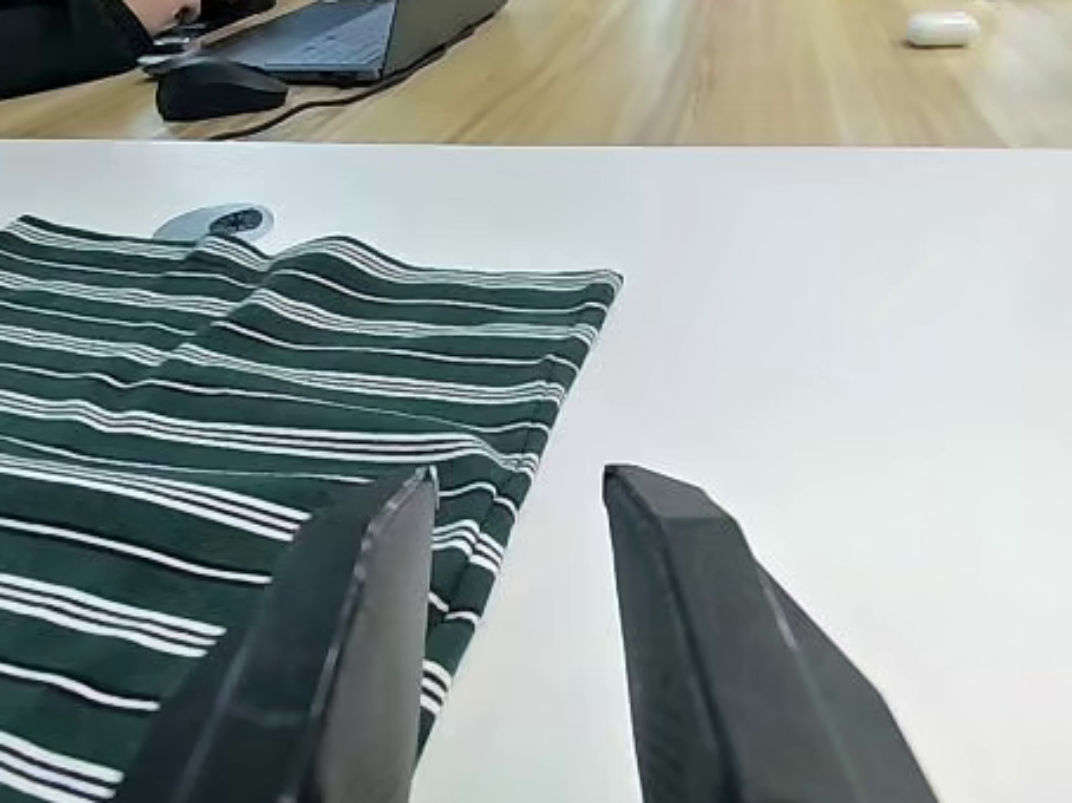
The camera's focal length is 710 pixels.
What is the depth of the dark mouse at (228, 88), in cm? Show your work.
Physical size ≈ 10.0 cm
Edge pixels: (159, 88), (286, 88)
Size in the image = 286 − 159 = 127 px
Distance = focal length × physical size ÷ size in the image = 710 × 10.0 ÷ 127 = 55.9 cm
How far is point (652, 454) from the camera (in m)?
0.219
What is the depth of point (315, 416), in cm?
24.1
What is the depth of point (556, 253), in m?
0.321
